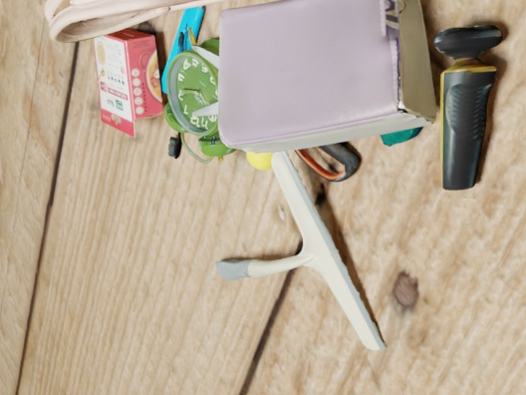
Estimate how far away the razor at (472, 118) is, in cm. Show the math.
Edges: (469, 25), (468, 189)
True size across the line of sight ≈ 14.9 cm
Size in the image = sqrt((469 - 468)^2 + (189 - 25)^2) = 164 px
Focal length ≈ 910 px
Depth = focal length * true size / size in the image = 910 * 14.9 / 164 = 82.7 cm
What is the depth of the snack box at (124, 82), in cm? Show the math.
Edges: (122, 29), (133, 136)
True size across the line of sight ≈ 14.0 cm
Size in the image = sqrt((133 - 122)^2 + (136 - 29)^2) = 108 px
Depth = focal length * true size / size in the image = 910 * 14.0 / 108 = 118.0 cm
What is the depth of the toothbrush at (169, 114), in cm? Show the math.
Edges: (182, 17), (173, 157)
True size across the line of sight ≈ 17.5 cm
Size in the image = sqrt((182 - 173)^2 + (157 - 17)^2) = 140 px
Depth = focal length * true size / size in the image = 910 * 17.5 / 140 = 113.8 cm
